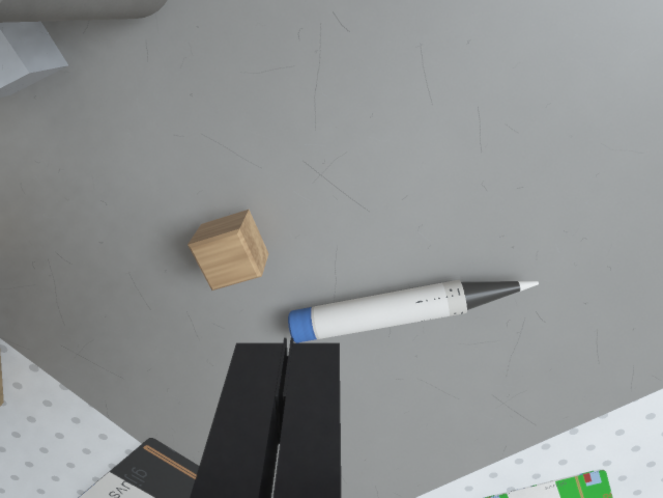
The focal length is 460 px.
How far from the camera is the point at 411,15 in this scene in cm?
16.4

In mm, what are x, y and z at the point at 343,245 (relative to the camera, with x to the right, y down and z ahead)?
(5, -2, 206)

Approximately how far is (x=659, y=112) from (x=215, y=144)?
0.573ft

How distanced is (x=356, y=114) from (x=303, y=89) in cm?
2.3

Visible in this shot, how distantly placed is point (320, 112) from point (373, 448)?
19.3cm

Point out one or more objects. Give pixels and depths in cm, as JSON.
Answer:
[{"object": "marker", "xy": [397, 308], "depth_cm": 20.4}, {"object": "block", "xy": [229, 250], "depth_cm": 18.3}, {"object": "card", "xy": [147, 474], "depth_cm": 28.0}]

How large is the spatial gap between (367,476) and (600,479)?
0.140 m

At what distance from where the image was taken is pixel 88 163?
19.1 cm

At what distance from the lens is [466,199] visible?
0.640 feet

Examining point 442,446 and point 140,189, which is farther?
point 442,446

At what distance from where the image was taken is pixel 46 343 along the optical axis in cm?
23.6

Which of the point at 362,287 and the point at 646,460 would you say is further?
the point at 646,460

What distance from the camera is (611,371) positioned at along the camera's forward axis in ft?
0.777

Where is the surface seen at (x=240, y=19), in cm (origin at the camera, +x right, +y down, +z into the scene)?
(-3.3, -8.3, 16.5)

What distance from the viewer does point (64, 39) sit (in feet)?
0.557

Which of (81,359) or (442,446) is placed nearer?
(81,359)

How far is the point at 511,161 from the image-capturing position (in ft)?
0.614

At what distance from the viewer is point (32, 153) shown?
0.622 feet
